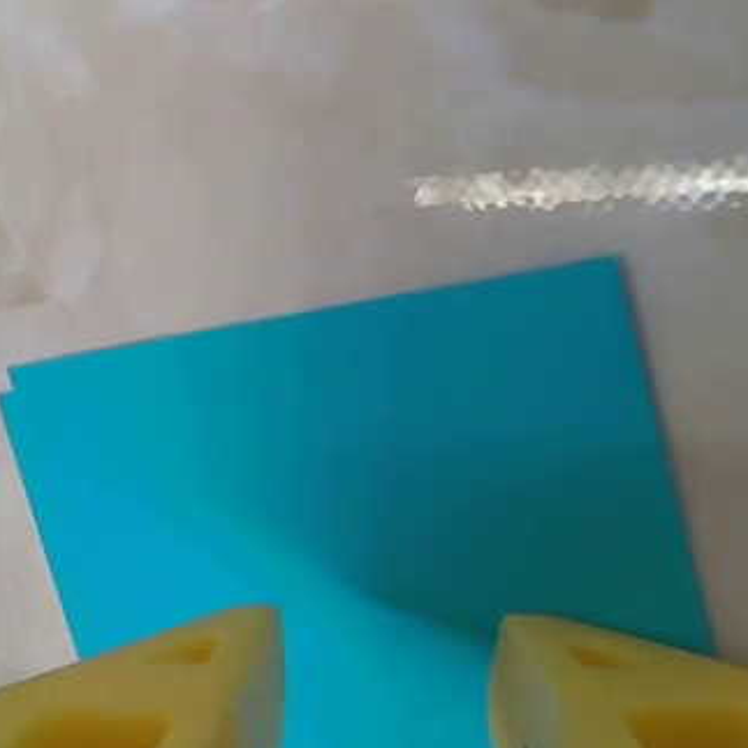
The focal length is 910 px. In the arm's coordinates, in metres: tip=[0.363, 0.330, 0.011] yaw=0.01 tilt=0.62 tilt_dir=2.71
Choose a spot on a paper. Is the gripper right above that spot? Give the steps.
Paper: pixel (374, 459)
Where the gripper would land: (426, 627)
Error right in the image ≈ -0.006 m
Error up in the image ≈ 0.018 m
Image right, in the arm's axes = (cos(yaw), sin(yaw)) = (cos(0.01), sin(0.01)) = (1.000, 0.010)
Image up, in the arm's axes = (-sin(yaw), cos(yaw)) = (-0.010, 1.000)
Move = error right × image right + error up × image up = -0.006 × (1.000, 0.010) + 0.018 × (-0.010, 1.000) = (-0.006, 0.018) m
Goal = tip + move = (0.363, 0.330) + (-0.006, 0.018) = (0.357, 0.348) m
Length of the move = √((-0.006)² + 0.018²) = 0.019 m
Lined up (within 0.02 m)? 0.019 < 0.02, so yes
